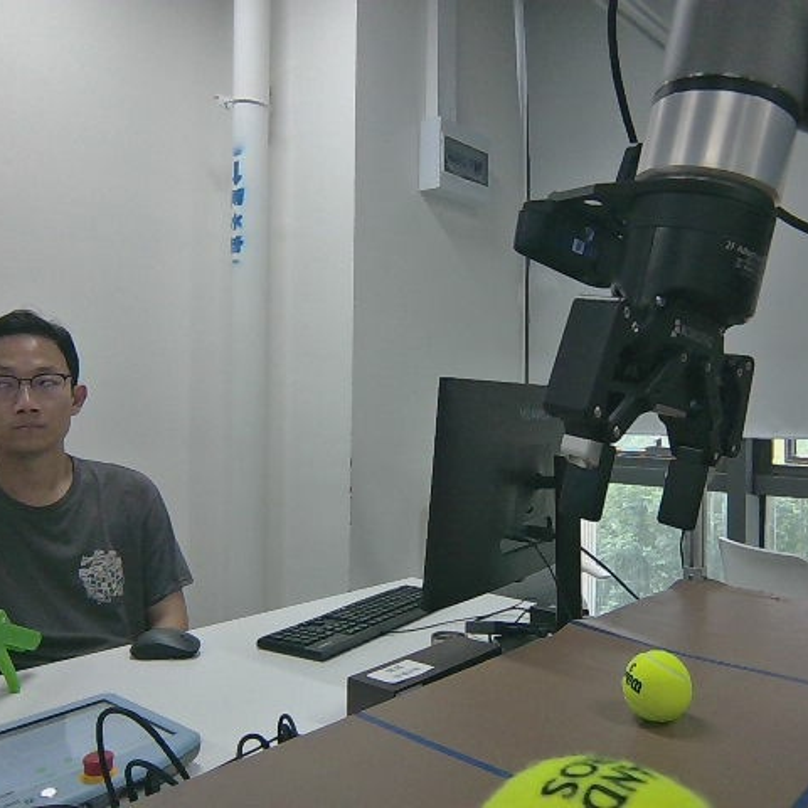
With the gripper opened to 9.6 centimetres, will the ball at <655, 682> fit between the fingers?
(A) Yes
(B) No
A
